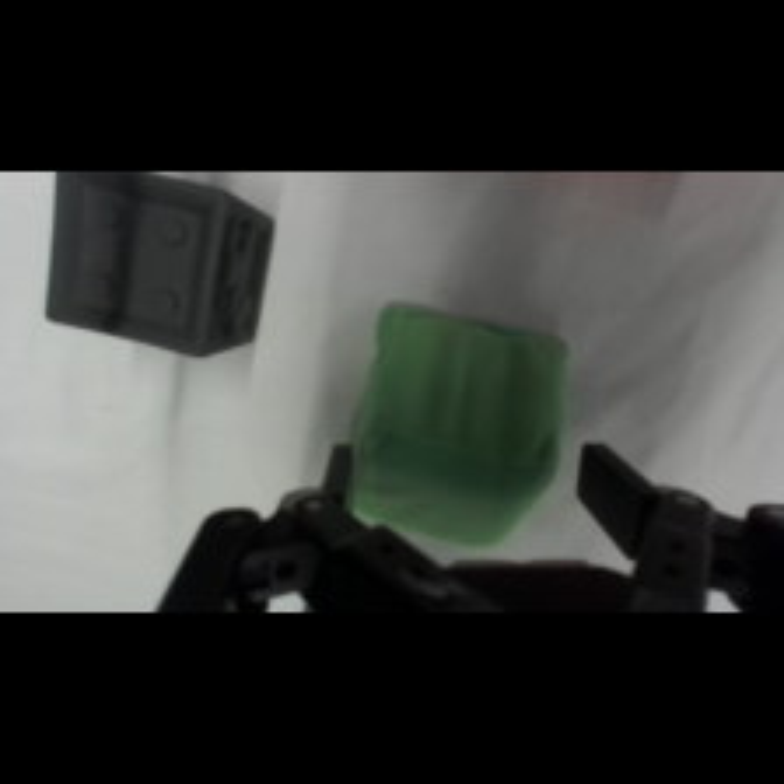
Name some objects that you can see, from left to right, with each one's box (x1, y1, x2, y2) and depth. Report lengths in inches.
- dark gray plastic block: [46, 172, 273, 357]; 5.6 in
- green cube: [350, 308, 567, 546]; 6.2 in

